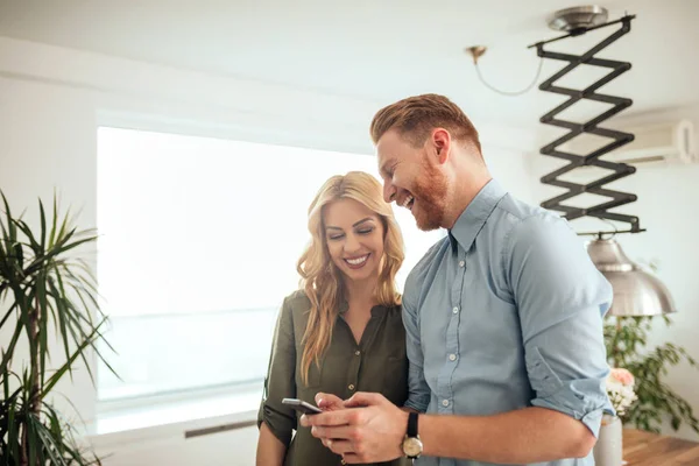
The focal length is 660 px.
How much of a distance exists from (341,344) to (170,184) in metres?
2.12

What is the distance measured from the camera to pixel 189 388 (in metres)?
3.85

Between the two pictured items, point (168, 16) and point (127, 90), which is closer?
point (168, 16)

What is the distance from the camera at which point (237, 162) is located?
408 centimetres

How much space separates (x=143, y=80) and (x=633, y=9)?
2.21 meters

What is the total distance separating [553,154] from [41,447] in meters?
2.15

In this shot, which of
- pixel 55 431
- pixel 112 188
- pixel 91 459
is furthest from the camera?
pixel 112 188

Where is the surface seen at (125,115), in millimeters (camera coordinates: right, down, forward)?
(-1127, -589, 3305)

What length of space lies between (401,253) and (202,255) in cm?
207

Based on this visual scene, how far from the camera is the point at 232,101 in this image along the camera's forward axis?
3.53m

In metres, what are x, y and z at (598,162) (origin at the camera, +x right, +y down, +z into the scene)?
(0.96, -0.27, 2.54)

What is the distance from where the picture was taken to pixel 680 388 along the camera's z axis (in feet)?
15.2

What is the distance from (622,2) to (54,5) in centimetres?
211

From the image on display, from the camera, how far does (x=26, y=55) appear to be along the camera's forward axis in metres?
2.87

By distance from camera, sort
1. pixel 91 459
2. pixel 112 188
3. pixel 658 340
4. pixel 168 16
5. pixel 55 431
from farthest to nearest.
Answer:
pixel 658 340 > pixel 112 188 > pixel 91 459 > pixel 168 16 > pixel 55 431

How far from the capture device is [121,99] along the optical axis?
3229 millimetres

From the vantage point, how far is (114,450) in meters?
3.09

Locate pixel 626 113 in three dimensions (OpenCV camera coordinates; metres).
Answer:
(1.96, -0.85, 4.66)

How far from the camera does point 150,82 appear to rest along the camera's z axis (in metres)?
3.23

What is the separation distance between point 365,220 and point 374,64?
1.34 meters

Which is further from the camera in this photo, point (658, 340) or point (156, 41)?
point (658, 340)

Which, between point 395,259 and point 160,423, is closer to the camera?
point 395,259

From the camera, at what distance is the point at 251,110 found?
361 cm
